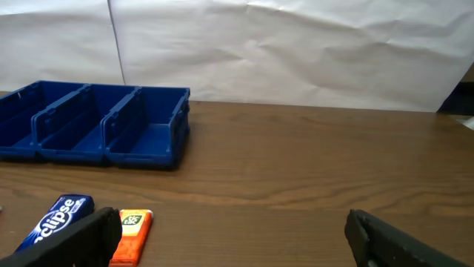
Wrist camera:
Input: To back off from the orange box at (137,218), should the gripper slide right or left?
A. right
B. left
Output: A
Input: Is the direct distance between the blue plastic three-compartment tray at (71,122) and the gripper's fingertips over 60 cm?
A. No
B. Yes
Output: A
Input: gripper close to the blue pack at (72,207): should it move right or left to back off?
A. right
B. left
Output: A
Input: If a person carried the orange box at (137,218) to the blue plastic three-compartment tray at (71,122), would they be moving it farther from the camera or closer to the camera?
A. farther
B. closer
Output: A
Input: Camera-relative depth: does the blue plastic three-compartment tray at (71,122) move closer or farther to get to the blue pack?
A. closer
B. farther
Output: A
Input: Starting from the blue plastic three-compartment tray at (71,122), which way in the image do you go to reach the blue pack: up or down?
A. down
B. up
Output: A
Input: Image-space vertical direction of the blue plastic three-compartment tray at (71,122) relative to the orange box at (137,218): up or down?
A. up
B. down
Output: A
